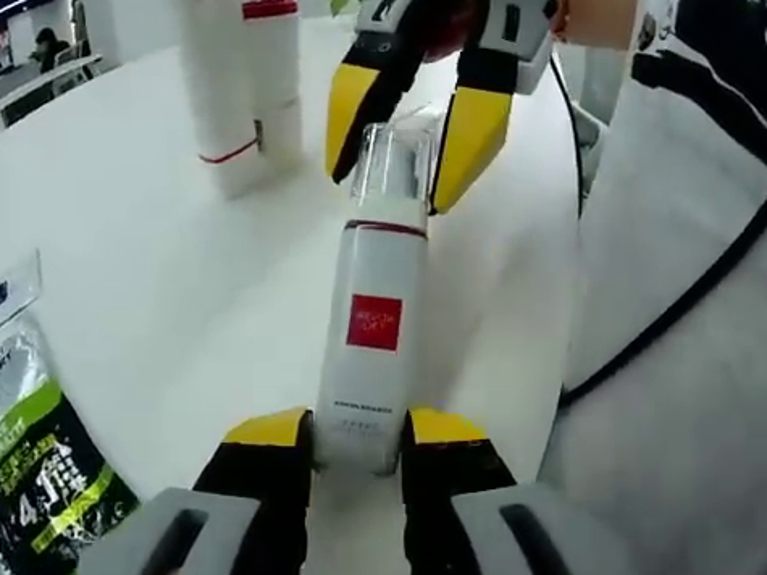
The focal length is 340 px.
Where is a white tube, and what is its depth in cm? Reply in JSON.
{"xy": [372, 352], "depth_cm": 9.5}
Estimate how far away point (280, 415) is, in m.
0.097
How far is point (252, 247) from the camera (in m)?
0.192
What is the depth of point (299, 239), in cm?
19.7
